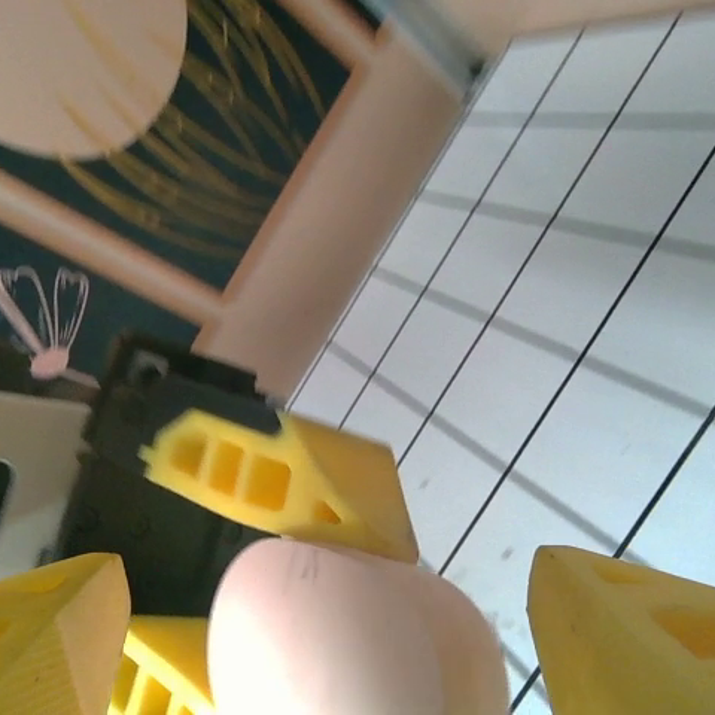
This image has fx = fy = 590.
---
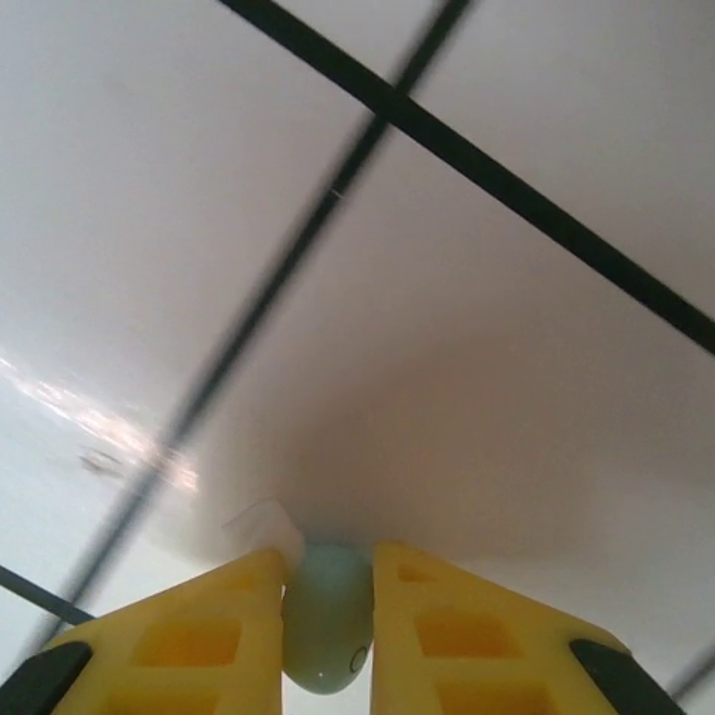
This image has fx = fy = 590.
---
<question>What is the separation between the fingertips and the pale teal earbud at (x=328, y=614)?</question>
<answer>About 0.007 metres.</answer>
